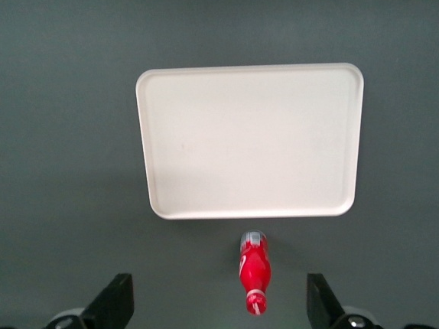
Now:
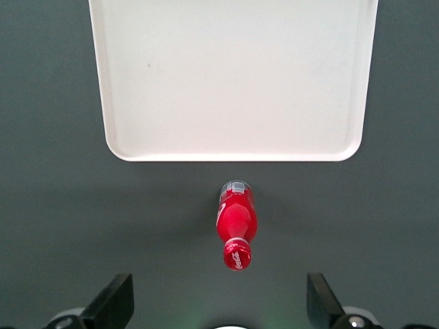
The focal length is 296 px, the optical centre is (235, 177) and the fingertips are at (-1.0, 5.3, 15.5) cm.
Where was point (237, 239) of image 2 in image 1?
[256, 292]
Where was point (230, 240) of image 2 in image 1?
[250, 292]
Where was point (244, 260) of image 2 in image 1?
[261, 308]
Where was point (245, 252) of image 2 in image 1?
[262, 303]
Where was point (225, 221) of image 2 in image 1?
[245, 273]
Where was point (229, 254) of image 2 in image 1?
[251, 304]
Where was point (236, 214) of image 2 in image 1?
[254, 267]
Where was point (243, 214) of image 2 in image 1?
[260, 267]
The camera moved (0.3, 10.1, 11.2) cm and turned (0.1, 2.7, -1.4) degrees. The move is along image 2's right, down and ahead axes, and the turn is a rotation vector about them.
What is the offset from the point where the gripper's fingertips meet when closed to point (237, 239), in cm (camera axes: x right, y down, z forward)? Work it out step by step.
Same point in image 1: (256, 292)
Lens distortion: small
Without the rotation = (256, 292) rotated by (-0.1, -2.7, 1.4) degrees = (239, 293)
Parallax in y = 293 - 239 = 54 px
Pixels from centre = 293 - 177 = 116 px
Depth = (focal length × move down - pixels from centre × move ahead) / parallax = (296 × 10.1 - 116 × 11.2) / 54 = (2989.6 - 1299.2) / 54 = 1690.4 / 54 = 31.3 cm
Right of the camera = (x - centre x) × depth / focal length = (237 - 235) × 31.3 / 296 = 0.2 cm
Down from the camera = (y - centre y) × depth / focal length = (239 - 177) × 31.3 / 296 = 6.6 cm
From the fingertips = (right, down, depth) - fingertips = (0.2, 6.6, 31.3) - (-1.0, 5.3, 15.5) = (1.2, 1.3, 15.8) cm
Between the fingers? no
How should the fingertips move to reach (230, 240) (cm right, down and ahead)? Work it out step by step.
Same point in image 1: (250, 292)
Lens distortion: small
Without the rotation = (250, 292) rotated by (-0.1, -2.7, 1.4) degrees = (233, 293)
Parallax in y = 293 - 240 = 53 px
Pixels from centre = 293 - 177 = 116 px
Depth = (focal length × move down - pixels from centre × move ahead) / parallax = (296 × 10.1 - 116 × 11.2) / 53 = (2989.6 - 1299.2) / 53 = 1690.4 / 53 = 31.9 cm
Right of the camera = (x - centre x) × depth / focal length = (230 - 235) × 31.9 / 296 = -0.5 cm
Down from the camera = (y - centre y) × depth / focal length = (240 - 177) × 31.9 / 296 = 6.8 cm
From the fingertips = (right, down, depth) - fingertips = (-0.5, 6.8, 31.9) - (-1.0, 5.3, 15.5) = (0.5, 1.5, 16.4) cm
Between the fingers? no
